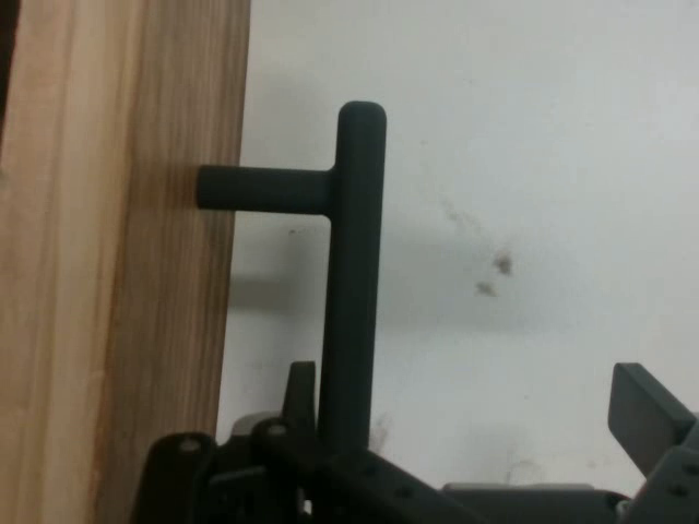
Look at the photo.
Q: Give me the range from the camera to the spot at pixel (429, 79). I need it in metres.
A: about 0.272 metres
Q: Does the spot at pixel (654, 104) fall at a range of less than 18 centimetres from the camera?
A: no
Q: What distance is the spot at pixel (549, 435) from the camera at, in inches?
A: about 9.9 inches
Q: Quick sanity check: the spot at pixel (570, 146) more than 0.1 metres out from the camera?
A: yes
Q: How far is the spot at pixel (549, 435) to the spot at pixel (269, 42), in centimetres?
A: about 19.3 centimetres
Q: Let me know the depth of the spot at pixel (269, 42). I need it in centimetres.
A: about 27.7 centimetres
